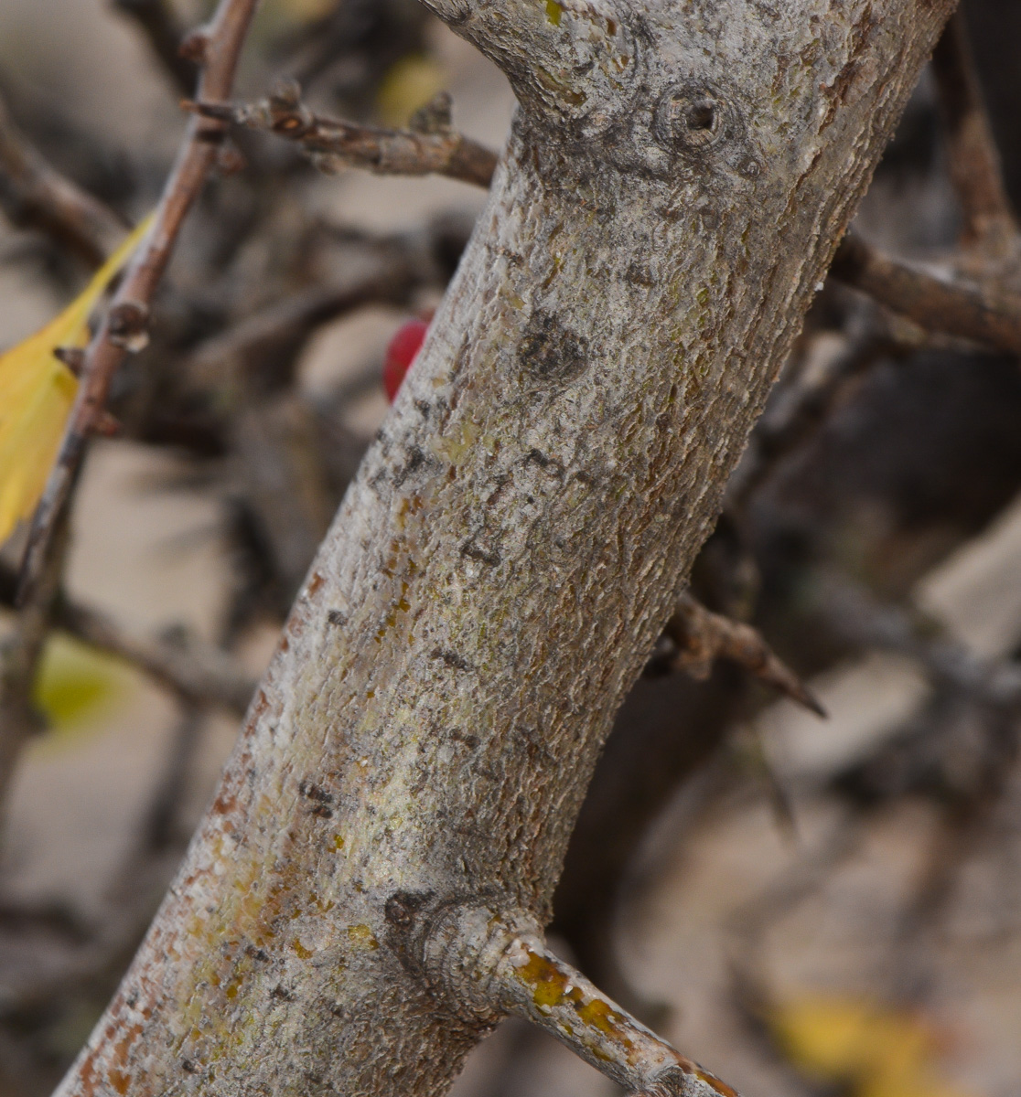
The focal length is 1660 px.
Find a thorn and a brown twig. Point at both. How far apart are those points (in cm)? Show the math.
Thorn: at (732, 645), depth ≈ 16.6 cm
Brown twig: at (363, 138), depth ≈ 14.7 cm
Offset across the image ≈ 5.8 cm
Depth offset = 16.6 - 14.7 = 1.9 cm
Straight-line distance = sqrt(offset across the image^2 + depth offset^2) = sqrt(5.8^2 + 1.9^2) = 6.1 cm
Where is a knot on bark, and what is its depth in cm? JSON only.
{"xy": [457, 948], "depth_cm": 13.3}
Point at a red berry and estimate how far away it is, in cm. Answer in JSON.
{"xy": [402, 355], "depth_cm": 16.0}
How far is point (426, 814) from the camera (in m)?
0.136
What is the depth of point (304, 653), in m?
0.139
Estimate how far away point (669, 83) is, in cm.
12.8
